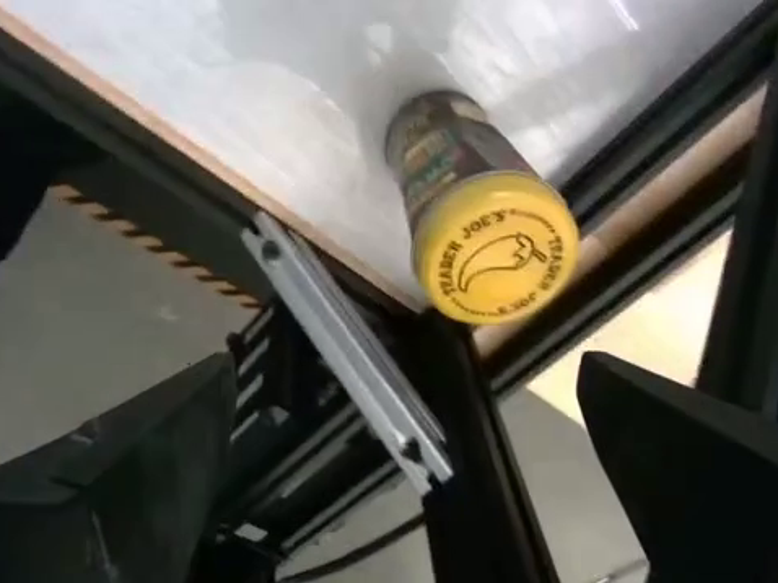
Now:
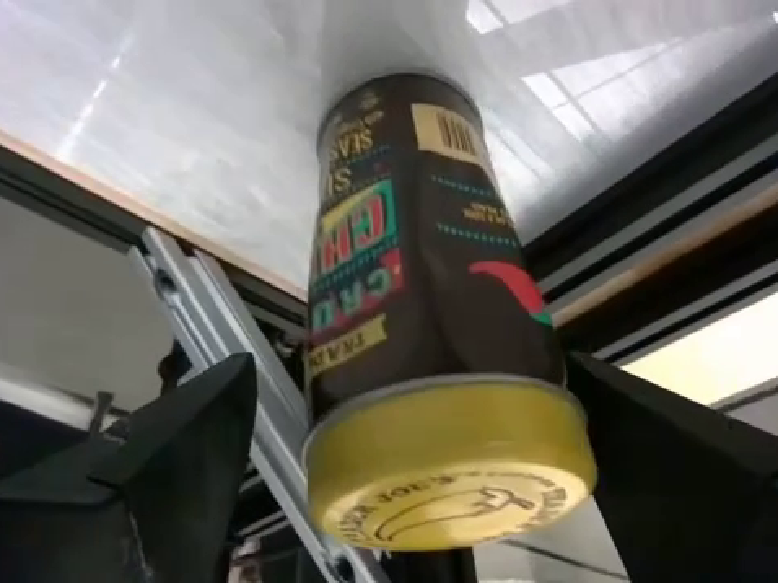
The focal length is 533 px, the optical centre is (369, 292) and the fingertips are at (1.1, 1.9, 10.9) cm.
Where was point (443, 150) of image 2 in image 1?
[471, 117]
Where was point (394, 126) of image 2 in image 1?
[441, 110]
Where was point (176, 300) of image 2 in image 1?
[279, 265]
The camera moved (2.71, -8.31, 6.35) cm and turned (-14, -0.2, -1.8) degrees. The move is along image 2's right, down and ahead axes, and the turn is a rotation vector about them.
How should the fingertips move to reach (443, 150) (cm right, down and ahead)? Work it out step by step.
Same point in image 1: (471, 117)
Lens distortion: small
Corrected for the turn = (471, 117) rotated by (14, 0.2, 1.8) degrees = (494, -40)
Disparity in y = -40 - 150 = -190 px
Pixels from centre = -40 - 292 = -332 px
Depth = (focal length * move down - pixels from centre * move ahead) / disparity = (533 * (-8.31) - (-332) * 6.35) / (-190) = (-4429.23 - (-2108.2)) / (-190) = -2321.03 / (-190) = 12.2 cm
Right of the camera = (x - centre x) * depth / focal length = (443 - 369) * 12.2 / 533 = 1.7 cm
Down from the camera = (y - centre y) * depth / focal length = (150 - 292) * 12.2 / 533 = -3.3 cm
From the fingertips = (right, down, depth) - fingertips = (1.7, -3.3, 12.2) - (1.1, 1.9, 10.9) = (0.6, -5.2, 1.3) cm
Between the fingers? no
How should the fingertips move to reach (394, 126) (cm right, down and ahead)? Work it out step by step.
Same point in image 1: (441, 110)
Lens distortion: small
Corrected for the turn = (441, 110) rotated by (14, 0.2, 1.8) degrees = (461, -49)
Disparity in y = -49 - 126 = -175 px
Pixels from centre = -49 - 292 = -341 px
Depth = (focal length * move down - pixels from centre * move ahead) / disparity = (533 * (-8.31) - (-341) * 6.35) / (-175) = (-4429.23 - (-2165.35)) / (-175) = -2263.88 / (-175) = 12.9 cm
Right of the camera = (x - centre x) * depth / focal length = (394 - 369) * 12.9 / 533 = 0.6 cm
Down from the camera = (y - centre y) * depth / focal length = (126 - 292) * 12.9 / 533 = -4.0 cm
From the fingertips = (right, down, depth) - fingertips = (0.6, -4.0, 12.9) - (1.1, 1.9, 10.9) = (-0.5, -5.9, 2.0) cm
Between the fingers? no
